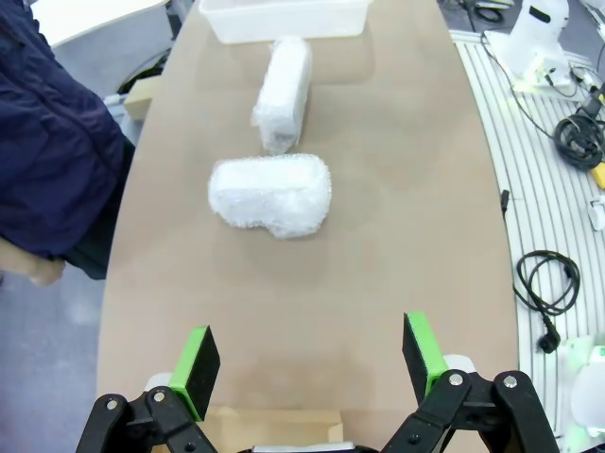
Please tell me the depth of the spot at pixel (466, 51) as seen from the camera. 75.7 centimeters, roughly.
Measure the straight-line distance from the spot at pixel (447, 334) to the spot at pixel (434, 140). About 29.6 centimeters apart.
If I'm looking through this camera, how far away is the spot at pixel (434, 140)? Depth: 50.6 centimeters.
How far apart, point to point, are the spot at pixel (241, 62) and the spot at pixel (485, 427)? approx 66.6 centimeters
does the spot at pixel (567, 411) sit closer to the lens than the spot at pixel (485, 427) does no
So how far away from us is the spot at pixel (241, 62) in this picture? The camera is 59.7 centimeters from the spot at pixel (241, 62).
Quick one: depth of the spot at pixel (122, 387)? Around 40.8 centimeters.
